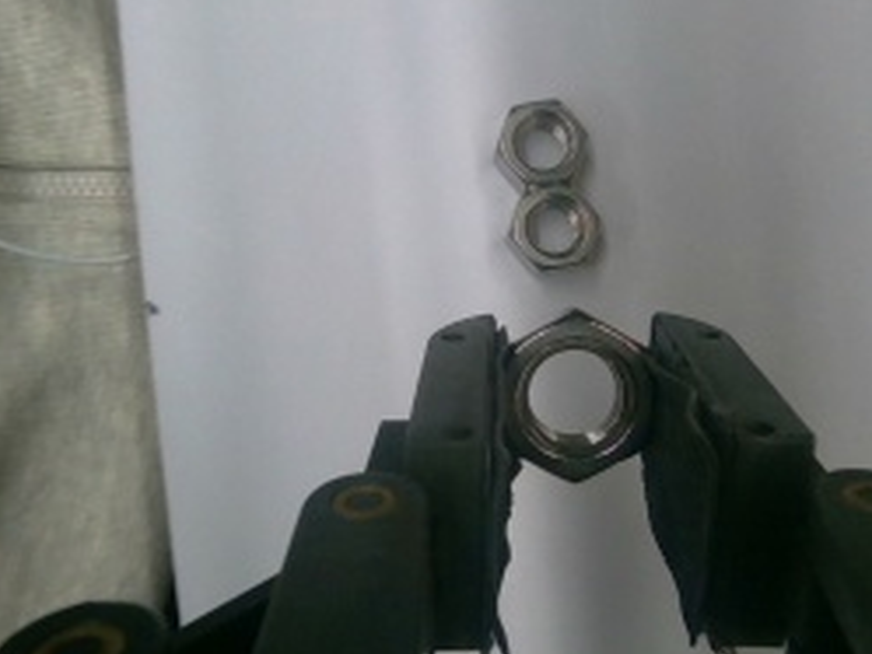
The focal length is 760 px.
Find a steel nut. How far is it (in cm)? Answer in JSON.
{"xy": [541, 117], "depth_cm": 19.1}
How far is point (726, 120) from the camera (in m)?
0.201
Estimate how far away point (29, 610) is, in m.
0.222
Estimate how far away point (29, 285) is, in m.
0.214
